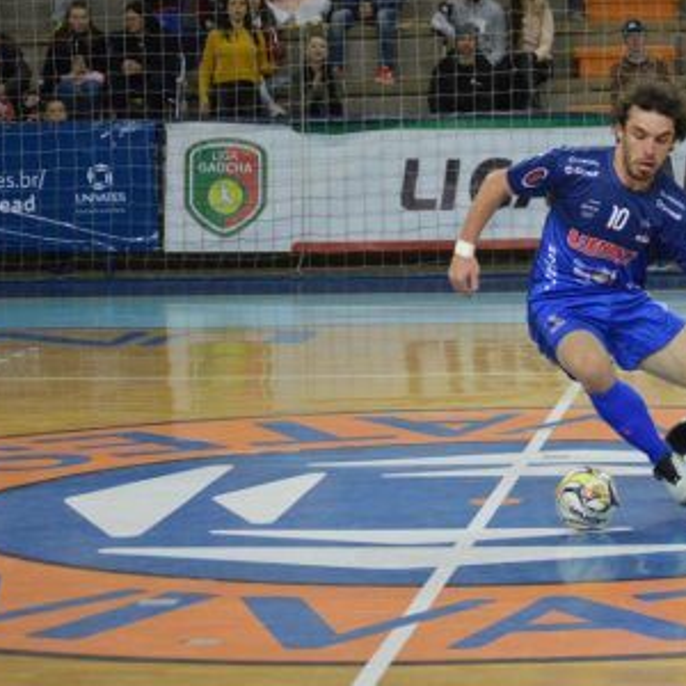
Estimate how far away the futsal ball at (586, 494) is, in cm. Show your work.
Endpoints: (555, 498), (618, 498)
Real size ≈ 23.3 cm
Apparent size = 618 − 555 = 63 px
Focal length ≈ 2000 px
Depth = focal length × real size ÷ apparent size = 2000 × 23.3 ÷ 63 = 739.7 cm
